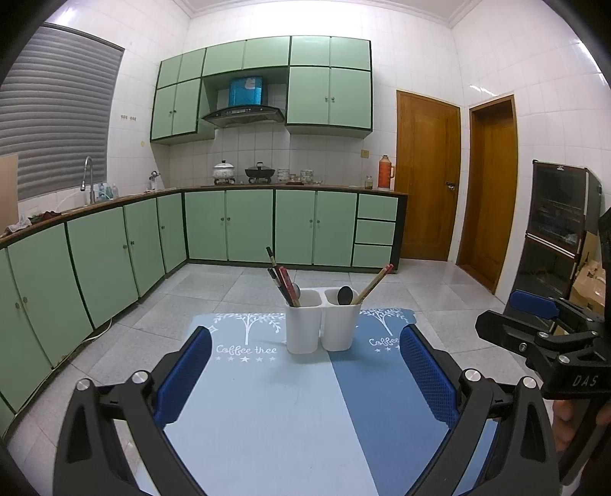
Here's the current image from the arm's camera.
[INFO] the blue mat at pixel (267, 412) observed depth: 0.32 m
[INFO] the dark spoon at pixel (345, 295) observed depth: 0.48 m
[INFO] point (331, 458) observed depth: 0.24 m
[INFO] point (467, 318) observed depth: 1.42 m
[INFO] point (267, 284) observed depth: 1.90 m
[INFO] point (376, 182) observed depth: 2.29 m
[INFO] camera-to-point (176, 78) distance: 1.65 m
